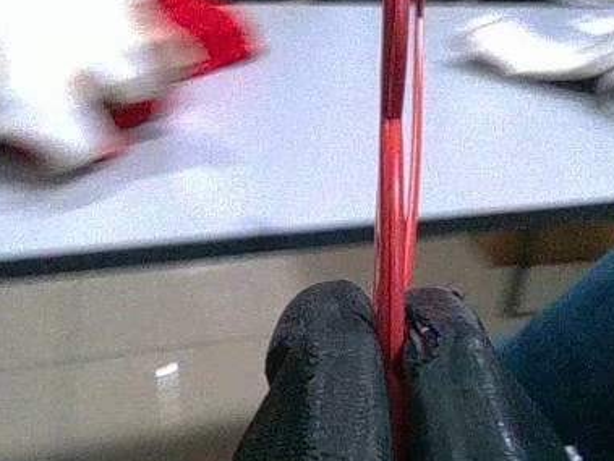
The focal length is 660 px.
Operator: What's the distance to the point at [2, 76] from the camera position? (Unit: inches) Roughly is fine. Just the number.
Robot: 16
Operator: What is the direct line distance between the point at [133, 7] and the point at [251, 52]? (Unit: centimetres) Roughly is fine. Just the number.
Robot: 23
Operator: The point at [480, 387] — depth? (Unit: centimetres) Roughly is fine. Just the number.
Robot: 7
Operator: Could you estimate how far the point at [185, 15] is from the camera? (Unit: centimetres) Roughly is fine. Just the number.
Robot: 66
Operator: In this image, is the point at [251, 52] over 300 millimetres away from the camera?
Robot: Yes.
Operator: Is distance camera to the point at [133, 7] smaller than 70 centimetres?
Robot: Yes.
